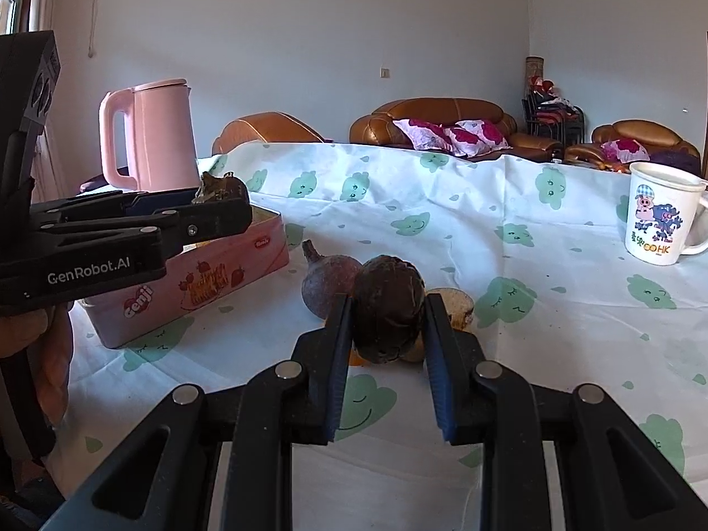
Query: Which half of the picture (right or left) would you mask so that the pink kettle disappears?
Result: left
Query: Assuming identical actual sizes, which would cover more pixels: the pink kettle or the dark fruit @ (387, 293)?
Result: the dark fruit
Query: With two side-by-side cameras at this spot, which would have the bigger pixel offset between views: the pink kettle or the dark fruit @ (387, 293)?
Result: the dark fruit
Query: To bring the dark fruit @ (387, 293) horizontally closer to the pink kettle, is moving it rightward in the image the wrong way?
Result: yes
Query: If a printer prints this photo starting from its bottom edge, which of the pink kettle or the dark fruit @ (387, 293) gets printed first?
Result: the dark fruit
